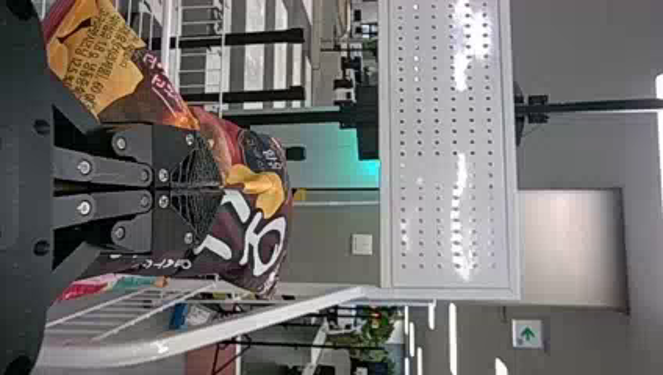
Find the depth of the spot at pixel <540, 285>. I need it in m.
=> Approximately 2.00 metres.
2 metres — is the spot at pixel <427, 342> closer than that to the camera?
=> No.
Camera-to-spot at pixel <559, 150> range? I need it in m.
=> Approximately 2.54 metres.
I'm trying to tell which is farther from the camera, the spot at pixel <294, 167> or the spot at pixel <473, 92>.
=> The spot at pixel <294, 167>.
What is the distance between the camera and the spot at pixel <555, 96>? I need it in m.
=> Approximately 2.68 metres.
